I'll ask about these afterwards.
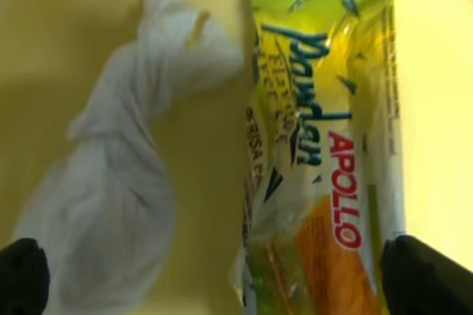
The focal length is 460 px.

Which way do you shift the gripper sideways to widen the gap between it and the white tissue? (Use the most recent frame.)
Right

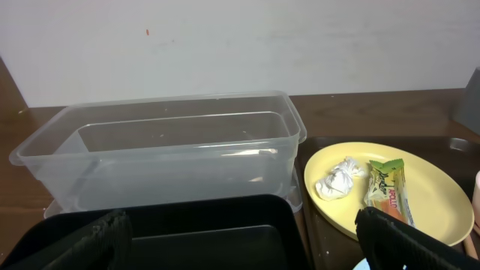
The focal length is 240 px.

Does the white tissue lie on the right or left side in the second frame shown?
Right

